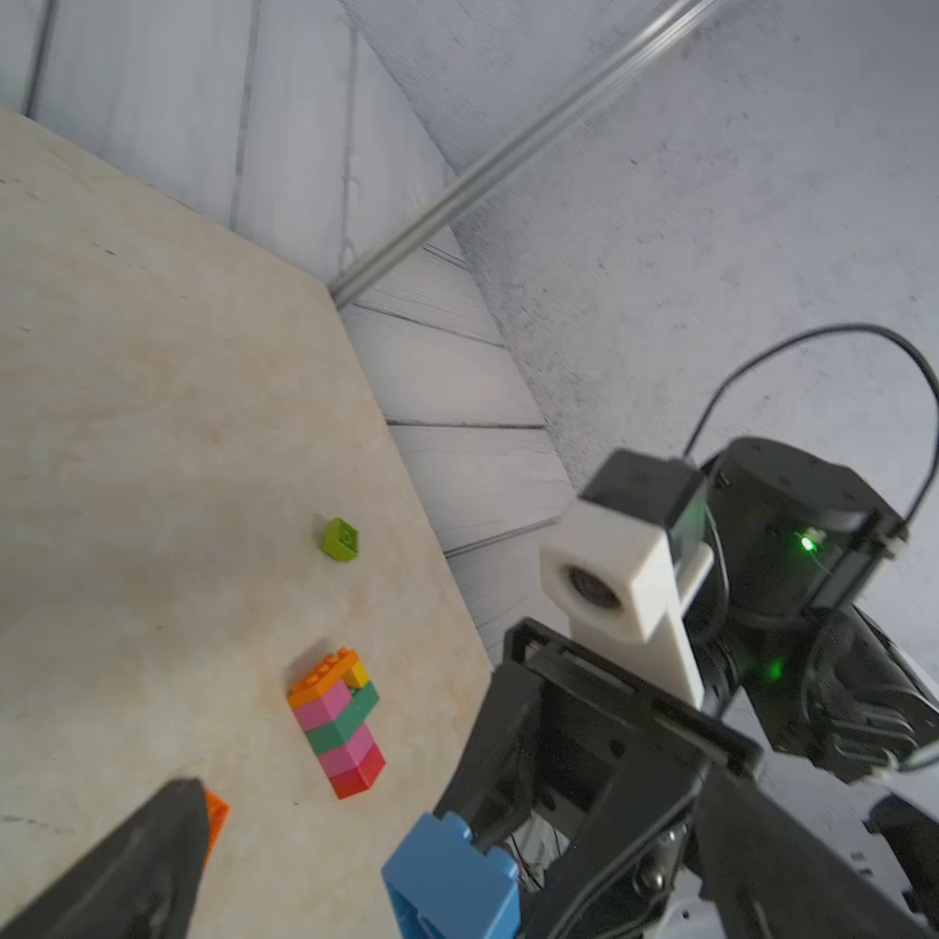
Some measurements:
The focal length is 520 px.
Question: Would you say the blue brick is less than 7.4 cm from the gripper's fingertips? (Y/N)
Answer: Y

